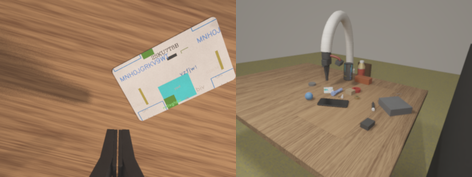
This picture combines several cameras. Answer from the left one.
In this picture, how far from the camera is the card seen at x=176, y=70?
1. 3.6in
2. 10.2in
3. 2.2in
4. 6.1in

4

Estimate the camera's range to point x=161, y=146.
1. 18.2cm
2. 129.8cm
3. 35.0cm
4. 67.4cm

1

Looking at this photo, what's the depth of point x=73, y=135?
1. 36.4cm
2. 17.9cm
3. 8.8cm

2

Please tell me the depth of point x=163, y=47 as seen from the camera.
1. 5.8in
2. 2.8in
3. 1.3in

1

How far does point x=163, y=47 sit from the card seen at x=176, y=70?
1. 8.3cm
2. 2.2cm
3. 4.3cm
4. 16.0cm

2

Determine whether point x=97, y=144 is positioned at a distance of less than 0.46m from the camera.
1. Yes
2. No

1

